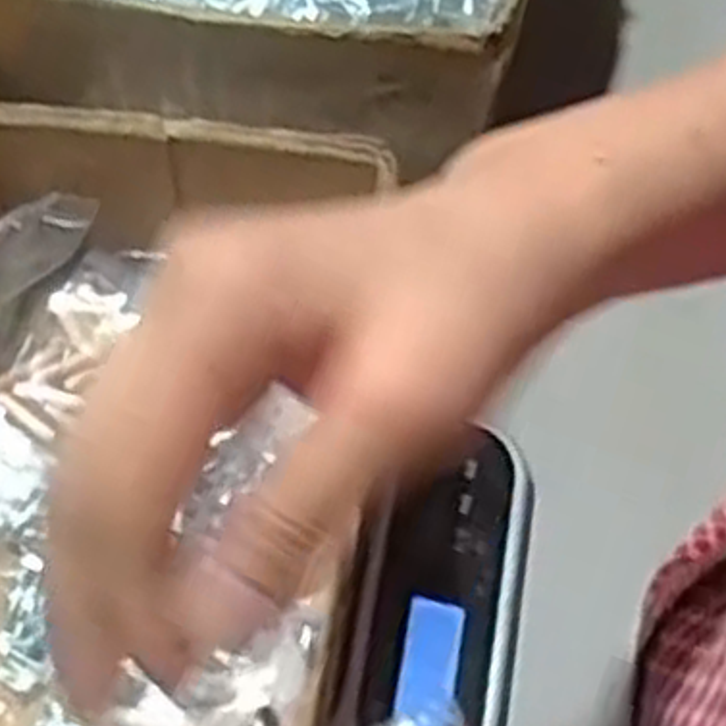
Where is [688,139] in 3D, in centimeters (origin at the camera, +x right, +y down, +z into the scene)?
(7.8, -5.4, 32.6)

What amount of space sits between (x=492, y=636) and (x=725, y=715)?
168mm

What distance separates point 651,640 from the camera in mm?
432

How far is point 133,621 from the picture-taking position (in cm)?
27.7

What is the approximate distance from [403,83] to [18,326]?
0.598ft

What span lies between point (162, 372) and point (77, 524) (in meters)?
0.04

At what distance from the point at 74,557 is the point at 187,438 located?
0.04 meters

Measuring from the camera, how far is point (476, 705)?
1.669 ft

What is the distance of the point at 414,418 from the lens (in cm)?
27.1

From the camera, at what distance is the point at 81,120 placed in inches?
18.85

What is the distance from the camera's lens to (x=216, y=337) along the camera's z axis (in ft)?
0.88

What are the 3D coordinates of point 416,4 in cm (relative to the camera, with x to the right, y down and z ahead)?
(2.2, -14.5, 53.5)

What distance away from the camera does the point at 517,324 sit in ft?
0.92

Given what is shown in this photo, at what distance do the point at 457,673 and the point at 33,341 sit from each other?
0.653 ft

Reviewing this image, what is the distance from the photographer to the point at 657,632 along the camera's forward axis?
432 mm

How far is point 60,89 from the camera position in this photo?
57.5 centimetres

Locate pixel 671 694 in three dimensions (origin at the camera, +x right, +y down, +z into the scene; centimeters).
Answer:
(8.7, 9.4, 40.4)
